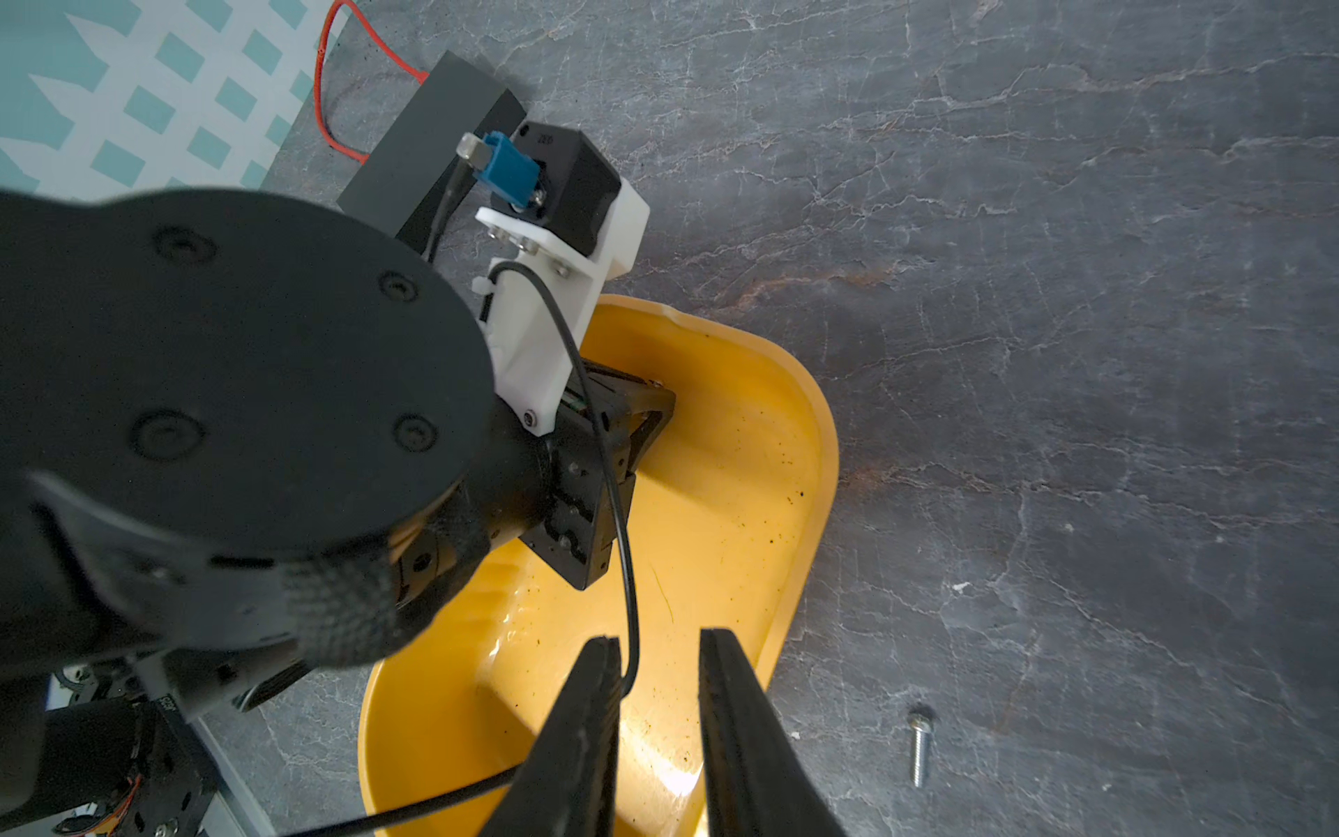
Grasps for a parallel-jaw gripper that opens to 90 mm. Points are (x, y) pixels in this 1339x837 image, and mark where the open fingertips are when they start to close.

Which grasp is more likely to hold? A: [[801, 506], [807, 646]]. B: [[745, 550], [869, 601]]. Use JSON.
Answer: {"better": "B", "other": "finger_hits_object"}

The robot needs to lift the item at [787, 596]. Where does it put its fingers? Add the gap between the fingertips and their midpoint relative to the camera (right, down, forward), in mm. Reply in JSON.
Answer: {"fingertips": [[776, 540], [847, 569]], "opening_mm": 29, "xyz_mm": [63, 58, 194]}

